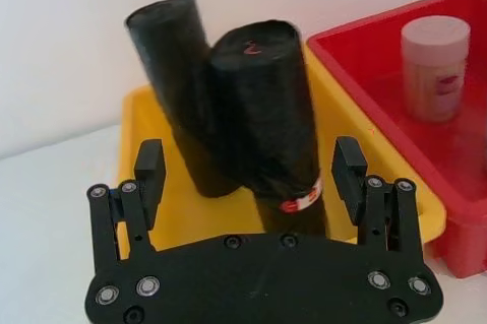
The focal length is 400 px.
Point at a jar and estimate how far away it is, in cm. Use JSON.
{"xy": [434, 41], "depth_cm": 30.4}
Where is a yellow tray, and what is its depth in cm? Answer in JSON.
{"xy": [188, 218], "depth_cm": 31.9}
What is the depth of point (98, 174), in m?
0.39
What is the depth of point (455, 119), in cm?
34.6
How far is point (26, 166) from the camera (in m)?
0.41
